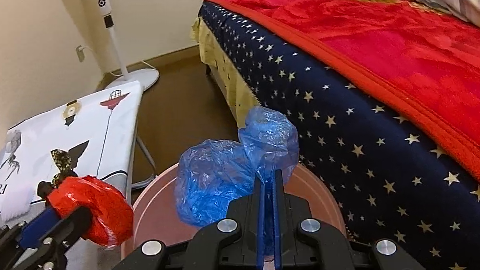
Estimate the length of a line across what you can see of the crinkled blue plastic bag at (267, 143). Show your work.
Real size: about 3.1 cm
Edges: (241, 143), (298, 145)
Apparent size = sqrt((298 - 241)^2 + (145 - 143)^2) = 57 px
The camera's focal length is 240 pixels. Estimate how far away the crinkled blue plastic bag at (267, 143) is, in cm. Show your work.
Depth = focal length * real size / apparent size = 240 * 3.1 / 57 = 13.1 cm
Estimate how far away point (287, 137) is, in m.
0.131
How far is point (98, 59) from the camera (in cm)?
129.7
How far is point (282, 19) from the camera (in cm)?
36.2
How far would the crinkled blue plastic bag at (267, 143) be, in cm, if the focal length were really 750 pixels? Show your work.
Depth = focal length * real size / apparent size = 750 * 3.1 / 57 = 40.8 cm
